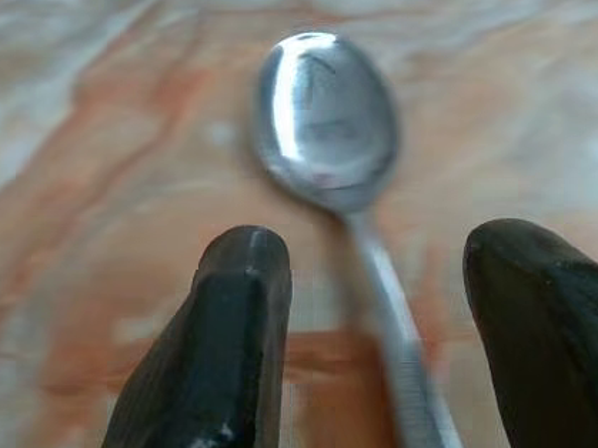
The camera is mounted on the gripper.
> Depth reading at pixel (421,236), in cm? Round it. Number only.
14
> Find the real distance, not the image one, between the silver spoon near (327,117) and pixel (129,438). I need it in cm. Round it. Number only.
12
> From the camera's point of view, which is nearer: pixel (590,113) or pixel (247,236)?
pixel (247,236)
